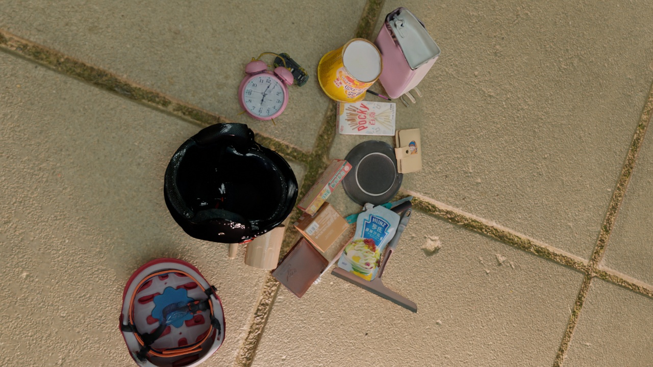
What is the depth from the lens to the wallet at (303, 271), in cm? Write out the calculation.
Edge pixels: (316, 249), (284, 286)
True span across the view: about 12.2 cm
Span in the image = sqrt((316 - 284)^2 + (286 - 249)^2) = 49 px
Focal length: about 470 px
Distance from the camera = focal length * true span / span in the image = 470 * 12.2 / 49 = 117.0 cm
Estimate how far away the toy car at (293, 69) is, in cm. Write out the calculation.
Edge pixels: (276, 56), (307, 81)
True span across the view: about 9.4 cm
Span in the image = sqrt((307 - 276)^2 + (81 - 56)^2) = 40 px
Distance from the camera = focal length * true span / span in the image = 470 * 9.4 / 40 = 110.5 cm
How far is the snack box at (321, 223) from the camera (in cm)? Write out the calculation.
Edge pixels: (302, 214), (333, 243)
True span across the view: about 10.3 cm
Span in the image = sqrt((333 - 302)^2 + (243 - 214)^2) = 42 px
Distance from the camera = focal length * true span / span in the image = 470 * 10.3 / 42 = 115.3 cm
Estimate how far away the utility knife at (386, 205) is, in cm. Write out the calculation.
Edge pixels: (346, 220), (412, 198)
True span across the view: about 18.3 cm
Span in the image = sqrt((412 - 346)^2 + (220 - 198)^2) = 70 px
Distance from the camera = focal length * true span / span in the image = 470 * 18.3 / 70 = 122.9 cm
